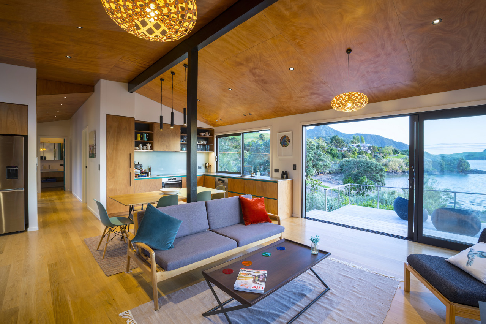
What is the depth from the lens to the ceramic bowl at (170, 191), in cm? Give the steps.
Opposite edges: (159, 190), (181, 189)
True size parallel to the image plane ≈ 38.4 cm
Apparent size = √((181 − 159)² + (190 − 189)²) = 22 px
Focal length ≈ 230 px
Distance = focal length × true size / apparent size = 230 × 38.4 / 22 = 401.5 cm
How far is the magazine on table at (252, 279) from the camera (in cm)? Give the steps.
Opposite edges: (236, 279), (265, 282)
True size parallel to the image plane ≈ 23.4 cm
Apparent size = √((265 − 236)² + (282 − 279)²) = 29 px
Distance = focal length × true size / apparent size = 230 × 23.4 / 29 = 185.6 cm
